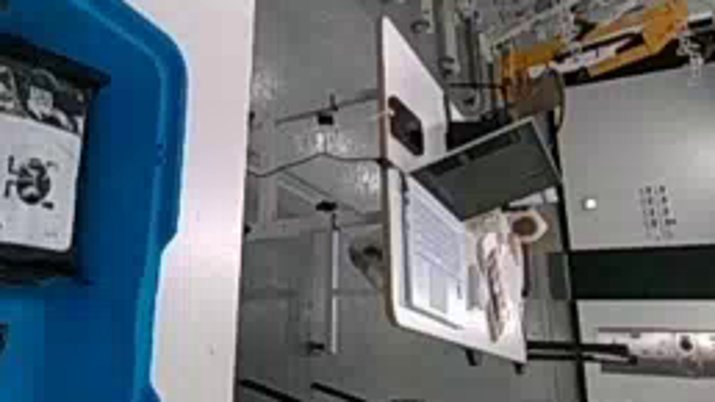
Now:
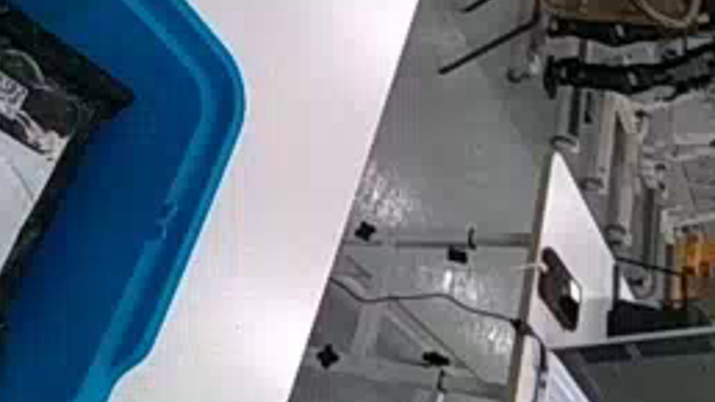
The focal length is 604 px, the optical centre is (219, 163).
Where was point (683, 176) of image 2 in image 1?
[490, 0]
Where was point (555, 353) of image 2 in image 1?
[412, 175]
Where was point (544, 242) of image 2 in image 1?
[388, 92]
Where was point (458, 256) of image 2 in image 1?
[326, 119]
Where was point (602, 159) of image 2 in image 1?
[425, 2]
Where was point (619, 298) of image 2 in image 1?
[451, 120]
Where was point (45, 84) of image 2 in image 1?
[59, 86]
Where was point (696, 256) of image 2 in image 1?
[511, 67]
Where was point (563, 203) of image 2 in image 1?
[397, 54]
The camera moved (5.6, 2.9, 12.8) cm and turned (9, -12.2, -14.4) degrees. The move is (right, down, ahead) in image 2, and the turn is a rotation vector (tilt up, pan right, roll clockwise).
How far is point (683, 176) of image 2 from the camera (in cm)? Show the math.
In image 1: (490, 0)
Lens distortion: small
Without the rotation = (490, 0) rotated by (-9, 12.2, 14.4) degrees = (679, 180)
Parallax in x = 679 - 683 = -4 px, too small to triangulate
Estimated depth ≈ 434.9 cm
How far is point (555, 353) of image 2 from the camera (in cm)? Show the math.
In image 1: (412, 175)
Lens distortion: small
Without the rotation = (412, 175) rotated by (-9, 12.2, 14.4) degrees = (549, 348)
Parallax in x = 549 - 555 = -6 px, too small to triangulate
Estimated depth ≈ 86.6 cm
